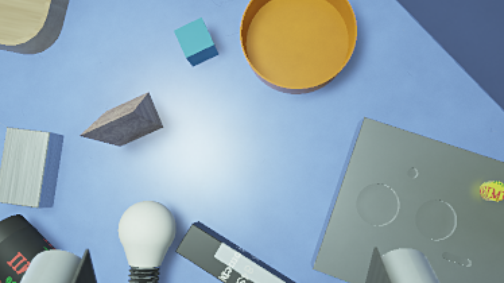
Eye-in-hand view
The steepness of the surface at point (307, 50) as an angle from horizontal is 0 degrees.
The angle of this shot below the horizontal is 82 degrees.
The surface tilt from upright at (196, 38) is 90 degrees.
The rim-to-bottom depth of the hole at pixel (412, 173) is 4 millimetres.
